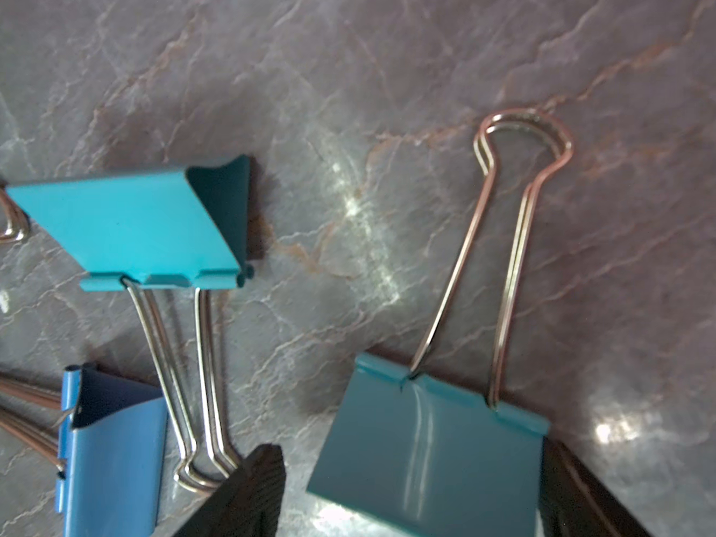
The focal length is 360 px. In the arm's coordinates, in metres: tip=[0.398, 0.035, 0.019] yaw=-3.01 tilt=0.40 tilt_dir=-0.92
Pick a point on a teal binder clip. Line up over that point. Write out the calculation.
Teal binder clip: pixel (425, 490)
Going straight down, the gripper lands at: (405, 468)
Offset right in the picture ≈ 0.007 m
Offset up in the picture ≈ 0.003 m
Picture right, in the arm's axes = (cos(yaw), sin(yaw)) = (cos(-3.01), sin(-3.01)) = (-0.991, -0.131)
Picture up, in the arm's axes = (-sin(yaw), cos(yaw)) = (0.131, -0.991)
Move = offset right · picture right + offset up · picture up = 0.007 · (-0.991, -0.131) + 0.003 · (0.131, -0.991) = (-0.007, -0.004) m
Goal = tip + move = (0.398, 0.035) + (-0.007, -0.004) = (0.391, 0.031) m
Length of the move = √((-0.007)² + (-0.004)²) = 0.008 m
Lined up already (within 0.02 m)? 0.008 < 0.02, so yes
